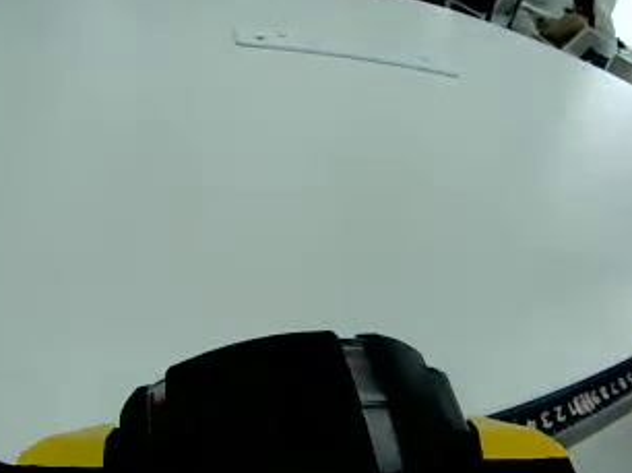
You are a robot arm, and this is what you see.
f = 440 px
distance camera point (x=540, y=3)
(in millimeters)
~5140mm
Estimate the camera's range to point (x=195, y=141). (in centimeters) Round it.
~28cm
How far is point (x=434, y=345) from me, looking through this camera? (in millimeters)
~200mm
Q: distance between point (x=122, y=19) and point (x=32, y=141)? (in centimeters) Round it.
~29cm
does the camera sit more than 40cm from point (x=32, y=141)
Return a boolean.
False
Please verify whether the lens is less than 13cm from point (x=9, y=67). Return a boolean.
False
